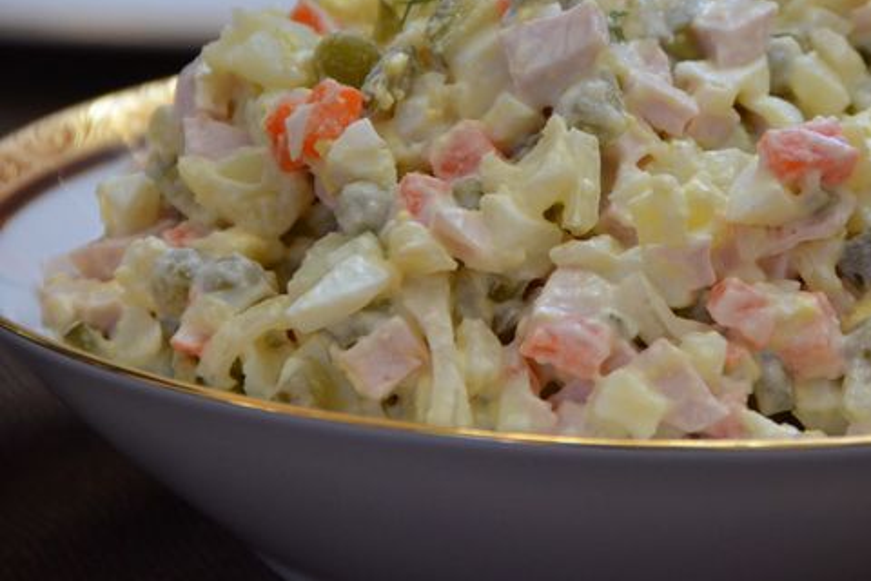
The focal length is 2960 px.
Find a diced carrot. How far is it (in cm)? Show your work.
Position in the image: (808, 153)
Opposite edges: (759, 149), (857, 157)
Size in pixels = √((857 − 759)² + (157 − 149)²) = 98 px
True size ≈ 1.3 cm
Depth = focal length × true size / size in pixels = 2960 × 1.3 / 98 = 39.3 cm
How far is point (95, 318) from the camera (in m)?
0.421
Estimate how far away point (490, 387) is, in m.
0.383
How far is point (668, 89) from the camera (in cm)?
40.5
